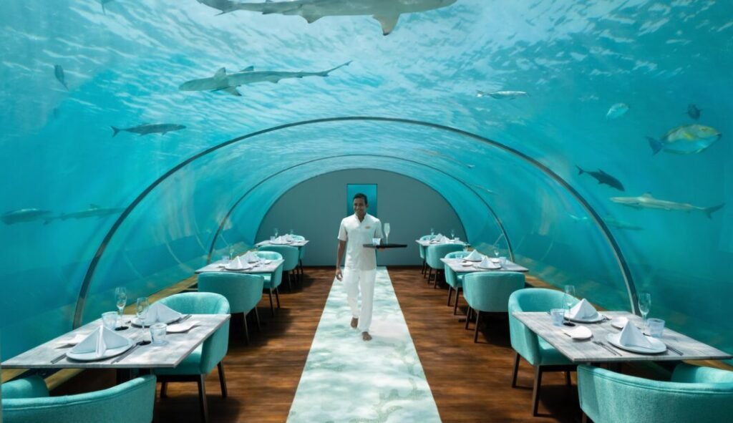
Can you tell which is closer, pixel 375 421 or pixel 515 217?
pixel 375 421

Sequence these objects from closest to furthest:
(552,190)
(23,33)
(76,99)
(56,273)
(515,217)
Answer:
(23,33) < (76,99) < (56,273) < (552,190) < (515,217)

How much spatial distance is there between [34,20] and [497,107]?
378cm

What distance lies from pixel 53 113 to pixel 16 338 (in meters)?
1.90

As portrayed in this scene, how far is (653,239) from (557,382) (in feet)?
5.79

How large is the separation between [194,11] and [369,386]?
3.39 meters

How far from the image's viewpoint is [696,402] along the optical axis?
235 cm

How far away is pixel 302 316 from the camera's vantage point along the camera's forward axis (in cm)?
716

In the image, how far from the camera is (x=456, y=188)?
11492 mm

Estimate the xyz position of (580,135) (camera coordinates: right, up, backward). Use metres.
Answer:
(2.04, 0.72, -4.50)

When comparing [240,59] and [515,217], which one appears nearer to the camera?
[240,59]

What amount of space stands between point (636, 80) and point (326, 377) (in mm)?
3656

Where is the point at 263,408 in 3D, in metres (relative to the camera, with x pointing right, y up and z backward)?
(-0.87, -1.66, -3.98)

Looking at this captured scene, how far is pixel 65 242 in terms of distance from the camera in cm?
434

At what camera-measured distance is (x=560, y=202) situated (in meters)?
6.79

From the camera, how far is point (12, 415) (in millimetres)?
2117

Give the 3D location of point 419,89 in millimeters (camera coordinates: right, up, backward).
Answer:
(527, 1204, -4680)

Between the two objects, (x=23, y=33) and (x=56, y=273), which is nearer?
(x=23, y=33)

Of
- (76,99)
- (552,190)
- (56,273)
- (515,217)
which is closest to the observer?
(76,99)

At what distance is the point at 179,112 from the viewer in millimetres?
4543

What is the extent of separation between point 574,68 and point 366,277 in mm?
3216

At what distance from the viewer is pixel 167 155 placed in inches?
213

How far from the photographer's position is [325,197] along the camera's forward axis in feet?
42.3
